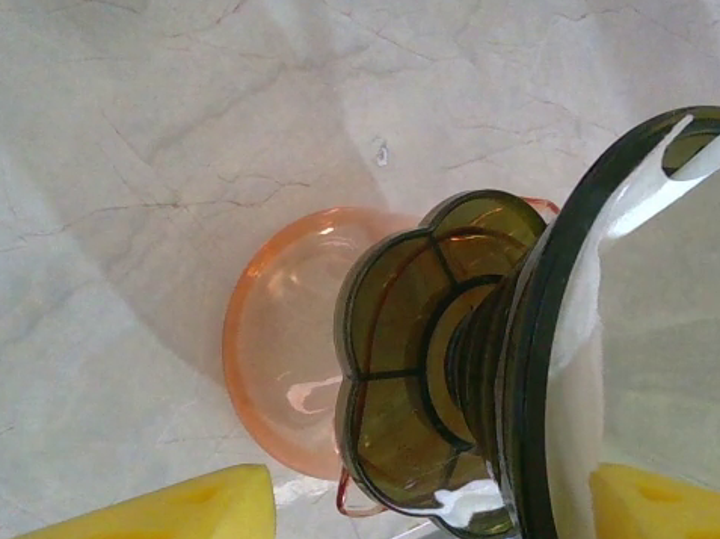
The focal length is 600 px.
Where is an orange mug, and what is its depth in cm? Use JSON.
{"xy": [280, 360], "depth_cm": 22.6}
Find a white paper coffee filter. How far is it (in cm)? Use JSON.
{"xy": [717, 314], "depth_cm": 12.5}
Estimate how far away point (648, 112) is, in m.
0.361
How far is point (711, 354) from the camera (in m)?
0.126
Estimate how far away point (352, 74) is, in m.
0.248
